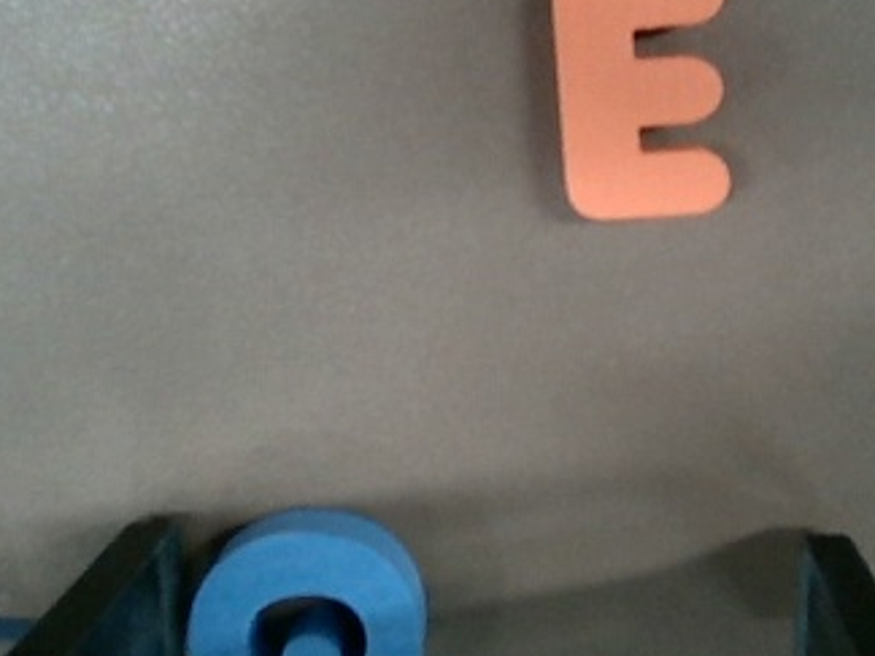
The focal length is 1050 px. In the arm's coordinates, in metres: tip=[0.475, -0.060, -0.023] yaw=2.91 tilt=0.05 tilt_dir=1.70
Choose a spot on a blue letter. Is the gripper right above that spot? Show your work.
Blue letter: at (311, 624)
Spot straight below the gripper: (490, 582)
Offset right in the image ≈ -0.024 m
Offset up in the image ≈ 0.006 m (as if seen from straight overhead; perspective puts the point's pixel below the landing spot)
Image right, in the arm's axes = (cos(yaw), sin(yaw)) = (cos(2.91), sin(2.91)) = (-0.973, 0.230)
Image up, in the arm's axes = (-sin(yaw), cos(yaw)) = (-0.230, -0.973)
Move = offset right * image right + offset up * image up = -0.024 * (-0.973, 0.230) + 0.006 * (-0.230, -0.973) = (0.022, -0.011) m
Goal = tip + move = (0.475, -0.060) + (0.022, -0.011) = (0.497, -0.071) m
Length of the move = sqrt(0.022^2 + (-0.011)^2) = 0.025 m
Lined up (within 0.02 m)? 0.025 >= 0.02, so no
